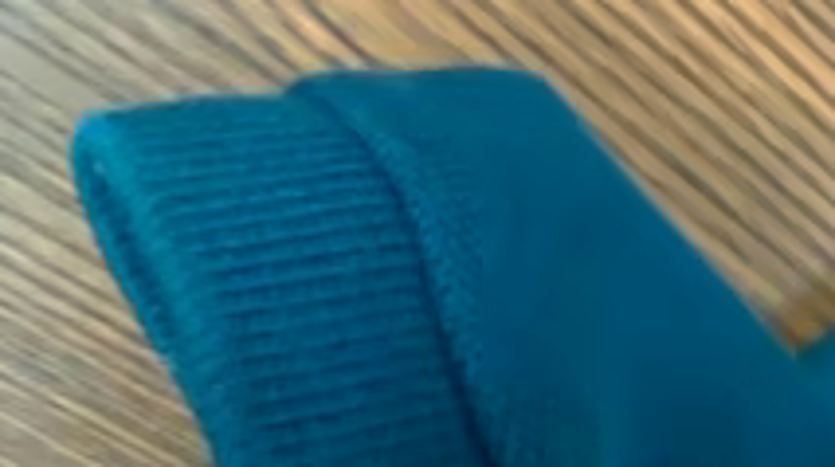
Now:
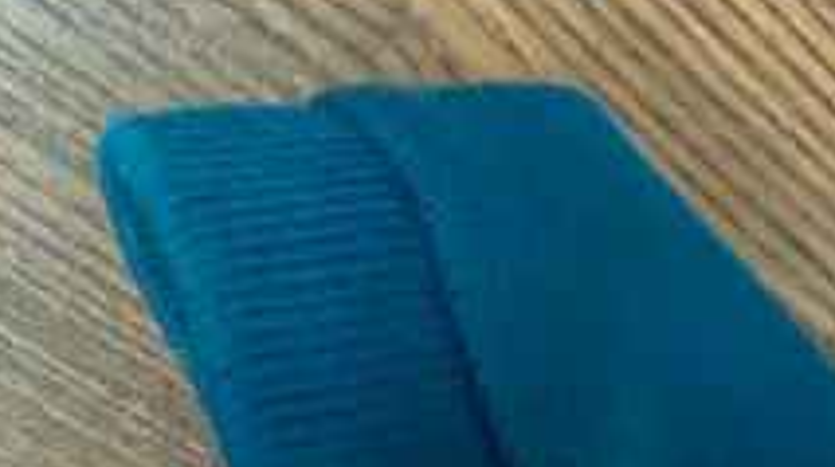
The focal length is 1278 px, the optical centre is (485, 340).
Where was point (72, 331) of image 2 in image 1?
[4, 337]
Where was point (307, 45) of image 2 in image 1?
[215, 34]
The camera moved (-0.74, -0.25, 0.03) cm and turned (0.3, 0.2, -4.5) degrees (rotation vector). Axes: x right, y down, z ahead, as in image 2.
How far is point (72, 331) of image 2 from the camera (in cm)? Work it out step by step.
Match in image 1: (4, 337)
Lens distortion: small
With the camera's turn undone = (4, 337) rotated by (-0.3, -0.2, 4.5) degrees = (0, 306)
Parallax in x = 0 - 72 = -72 px
Pixels from centre = 0 - 485 = -485 px
Depth = (focal length × move right - pixels from centre × move ahead) / parallax = (1278 × (-0.74) - (-485) × 0.03) / (-72) = (-945.72 - (-14.55)) / (-72) = -931.17 / (-72) = 12.9 cm
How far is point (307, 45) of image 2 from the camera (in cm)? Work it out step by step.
Match in image 1: (215, 34)
Lens distortion: small
With the camera's turn undone = (215, 34) rotated by (-0.3, -0.2, 4.5) degrees = (235, 20)
Parallax in x = 235 - 307 = -72 px
Pixels from centre = 235 - 485 = -250 px
Depth = (focal length × move right - pixels from centre × move ahead) / parallax = (1278 × (-0.74) - (-250) × 0.03) / (-72) = (-945.72 - (-7.5)) / (-72) = -938.22 / (-72) = 13.0 cm
